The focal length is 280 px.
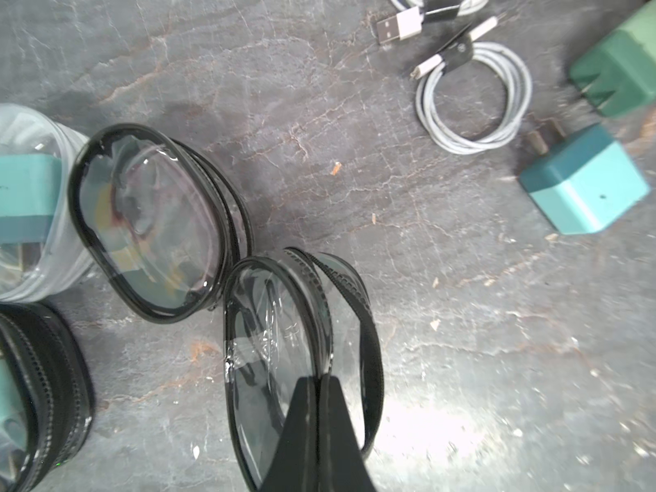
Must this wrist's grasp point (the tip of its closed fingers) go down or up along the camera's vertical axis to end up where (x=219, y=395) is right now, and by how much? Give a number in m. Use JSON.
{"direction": "down", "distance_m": 0.041}

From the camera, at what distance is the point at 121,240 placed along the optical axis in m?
0.147

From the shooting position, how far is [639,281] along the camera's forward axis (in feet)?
0.593

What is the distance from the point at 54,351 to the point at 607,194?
326 mm

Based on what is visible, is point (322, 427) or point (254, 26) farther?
point (254, 26)

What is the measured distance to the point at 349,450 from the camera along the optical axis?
0.065 meters

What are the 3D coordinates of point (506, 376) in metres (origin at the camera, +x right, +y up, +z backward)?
(0.109, -0.075, -0.177)

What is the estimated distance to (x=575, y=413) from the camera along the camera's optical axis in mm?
177

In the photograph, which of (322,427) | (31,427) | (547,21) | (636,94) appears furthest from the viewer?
(547,21)

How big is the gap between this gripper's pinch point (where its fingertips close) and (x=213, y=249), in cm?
8.2

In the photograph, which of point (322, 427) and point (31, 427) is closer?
point (322, 427)

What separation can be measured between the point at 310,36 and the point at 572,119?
180 mm

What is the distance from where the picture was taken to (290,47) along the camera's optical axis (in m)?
0.184

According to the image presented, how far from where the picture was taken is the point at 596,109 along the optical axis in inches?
7.22

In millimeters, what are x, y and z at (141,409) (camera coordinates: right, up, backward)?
(-120, -98, -173)

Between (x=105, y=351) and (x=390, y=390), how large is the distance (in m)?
0.186

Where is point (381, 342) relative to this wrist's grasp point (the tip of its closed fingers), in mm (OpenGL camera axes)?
(38, -9, -80)

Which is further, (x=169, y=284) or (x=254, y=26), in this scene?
(x=254, y=26)

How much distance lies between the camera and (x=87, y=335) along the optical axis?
175 mm

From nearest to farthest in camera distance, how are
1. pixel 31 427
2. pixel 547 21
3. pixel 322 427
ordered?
pixel 322 427 < pixel 31 427 < pixel 547 21

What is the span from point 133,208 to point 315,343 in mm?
124

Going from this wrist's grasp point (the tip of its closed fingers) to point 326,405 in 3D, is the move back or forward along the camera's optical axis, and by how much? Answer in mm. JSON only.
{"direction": "back", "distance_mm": 18}

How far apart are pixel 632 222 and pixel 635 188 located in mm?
38

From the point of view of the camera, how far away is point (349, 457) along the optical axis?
0.209ft

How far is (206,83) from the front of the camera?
0.597 feet

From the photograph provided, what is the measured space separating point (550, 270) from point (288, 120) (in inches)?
7.48

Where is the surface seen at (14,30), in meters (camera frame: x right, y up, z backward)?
(-0.225, 0.145, -0.182)
